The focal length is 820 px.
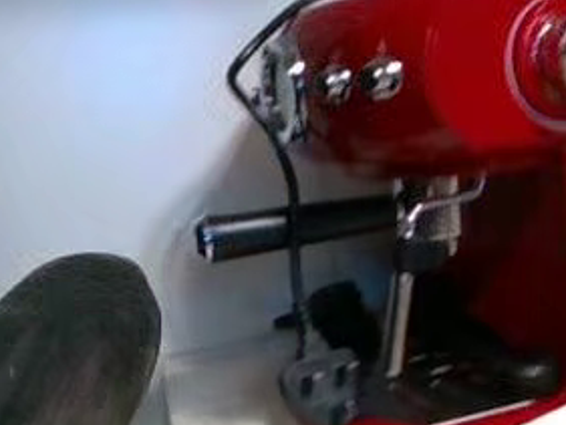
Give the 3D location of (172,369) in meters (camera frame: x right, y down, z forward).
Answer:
(-0.082, 0.116, 0.612)

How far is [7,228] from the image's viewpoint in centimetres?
56.6

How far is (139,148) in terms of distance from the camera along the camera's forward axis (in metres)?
0.586

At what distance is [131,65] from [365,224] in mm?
207

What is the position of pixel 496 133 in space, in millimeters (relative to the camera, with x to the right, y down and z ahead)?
(106, -39, 404)

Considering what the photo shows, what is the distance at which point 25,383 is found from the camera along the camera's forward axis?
6.9 centimetres

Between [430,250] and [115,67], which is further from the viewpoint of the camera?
[115,67]

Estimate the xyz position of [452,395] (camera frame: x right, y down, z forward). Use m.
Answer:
(0.097, 0.105, 0.464)

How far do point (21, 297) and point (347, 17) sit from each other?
363 mm

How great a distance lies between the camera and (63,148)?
1.874 ft

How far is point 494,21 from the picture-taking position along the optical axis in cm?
39.8

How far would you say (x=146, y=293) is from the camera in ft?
0.325

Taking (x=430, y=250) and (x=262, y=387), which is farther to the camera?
(x=262, y=387)

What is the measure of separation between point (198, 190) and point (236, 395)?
0.506 feet

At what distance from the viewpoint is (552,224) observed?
0.446 meters

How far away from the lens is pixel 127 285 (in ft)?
0.310

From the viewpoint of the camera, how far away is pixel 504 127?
0.404 metres

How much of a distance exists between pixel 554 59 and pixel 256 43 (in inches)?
7.38

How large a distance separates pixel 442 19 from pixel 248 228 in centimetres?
16.3

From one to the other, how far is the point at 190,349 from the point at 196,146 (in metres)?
0.150
